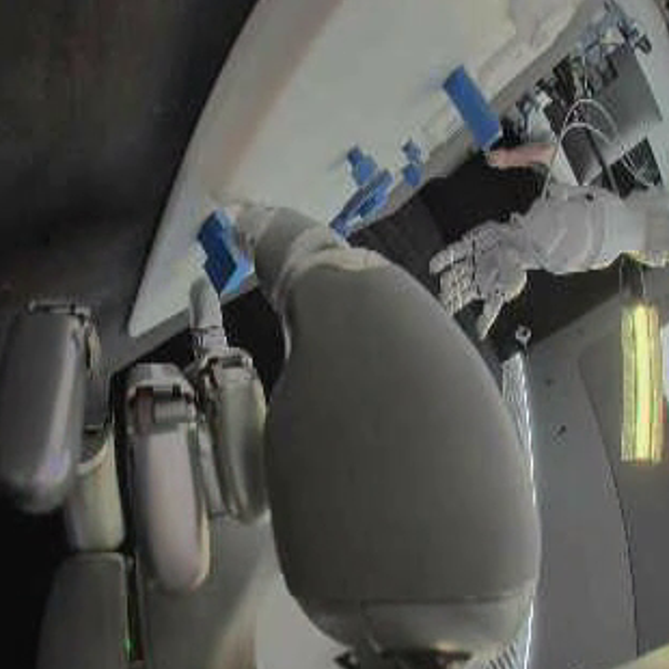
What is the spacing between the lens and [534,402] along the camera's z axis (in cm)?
215.7

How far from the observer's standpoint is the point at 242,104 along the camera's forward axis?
6.8cm

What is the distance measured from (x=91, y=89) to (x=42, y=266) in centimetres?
5.6

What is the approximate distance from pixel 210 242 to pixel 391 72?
9.4 centimetres

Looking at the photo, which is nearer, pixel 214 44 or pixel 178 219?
pixel 214 44

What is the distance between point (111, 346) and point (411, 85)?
211mm

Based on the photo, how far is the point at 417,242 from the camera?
1.974 meters

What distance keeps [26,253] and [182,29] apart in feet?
0.231

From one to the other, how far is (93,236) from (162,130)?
4.1cm

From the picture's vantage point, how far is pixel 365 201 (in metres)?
0.285

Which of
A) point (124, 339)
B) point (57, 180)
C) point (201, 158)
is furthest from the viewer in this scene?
point (124, 339)

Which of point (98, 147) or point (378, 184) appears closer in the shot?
point (98, 147)

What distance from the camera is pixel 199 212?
0.109 meters

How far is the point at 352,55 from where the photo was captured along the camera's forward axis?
2.75 inches

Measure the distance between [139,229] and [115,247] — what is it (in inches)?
0.44

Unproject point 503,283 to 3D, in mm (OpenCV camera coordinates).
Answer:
(252, -59, 399)

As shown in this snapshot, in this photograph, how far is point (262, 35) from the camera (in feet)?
0.192

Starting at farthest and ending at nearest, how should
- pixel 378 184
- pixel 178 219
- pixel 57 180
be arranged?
pixel 378 184 > pixel 178 219 > pixel 57 180

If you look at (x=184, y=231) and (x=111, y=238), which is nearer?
(x=111, y=238)

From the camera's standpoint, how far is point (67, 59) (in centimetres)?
3.2

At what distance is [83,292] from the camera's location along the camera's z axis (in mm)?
93

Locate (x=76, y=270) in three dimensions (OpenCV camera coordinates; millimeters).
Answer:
(-96, -20, 81)

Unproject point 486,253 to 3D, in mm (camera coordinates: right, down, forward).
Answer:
(235, -97, 417)
